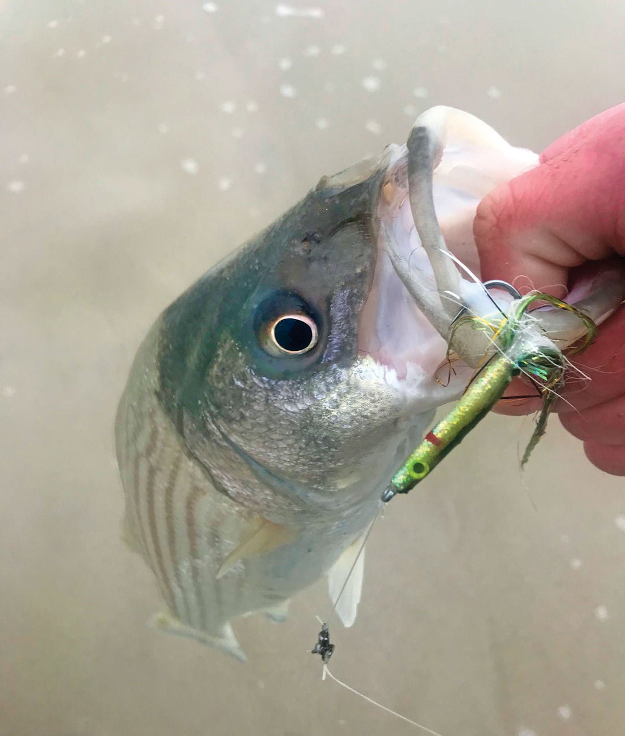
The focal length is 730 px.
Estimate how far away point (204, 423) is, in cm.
27.9
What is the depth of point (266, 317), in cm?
24.6
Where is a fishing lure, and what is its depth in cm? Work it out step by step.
Pixel: (495, 389)
Endpoints: (386, 500), (573, 307)
Span in the image = sqrt((573 - 386)**2 + (500 - 307)**2) = 269 px
True span ~ 6.6 cm
Depth = focal length * true span / span in the image = 730 * 6.6 / 269 = 17.9 cm
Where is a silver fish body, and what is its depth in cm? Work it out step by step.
Pixel: (307, 414)
Endpoints: (156, 623), (465, 115)
Span in the image = sqrt((465 - 156)**2 + (623 - 115)**2) = 595 px
True span ~ 21.0 cm
Depth = focal length * true span / span in the image = 730 * 21.0 / 595 = 25.8 cm
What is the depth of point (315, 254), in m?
0.233
